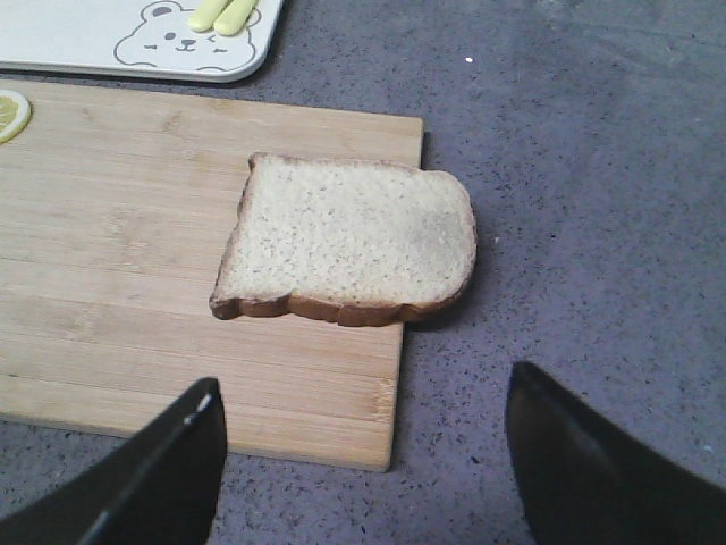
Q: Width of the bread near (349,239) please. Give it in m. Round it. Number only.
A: 0.14
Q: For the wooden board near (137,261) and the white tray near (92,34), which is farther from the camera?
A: white tray
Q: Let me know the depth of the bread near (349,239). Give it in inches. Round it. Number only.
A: 12
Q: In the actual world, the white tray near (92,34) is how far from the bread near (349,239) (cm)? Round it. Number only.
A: 32
